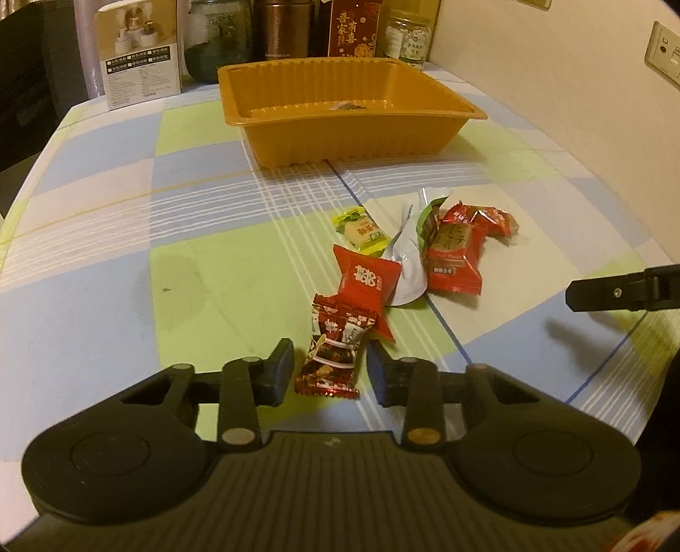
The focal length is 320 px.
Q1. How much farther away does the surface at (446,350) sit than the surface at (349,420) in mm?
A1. 32

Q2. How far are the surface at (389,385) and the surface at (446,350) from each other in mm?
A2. 105

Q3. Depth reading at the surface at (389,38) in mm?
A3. 544

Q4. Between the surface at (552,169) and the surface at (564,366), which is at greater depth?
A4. surface at (552,169)

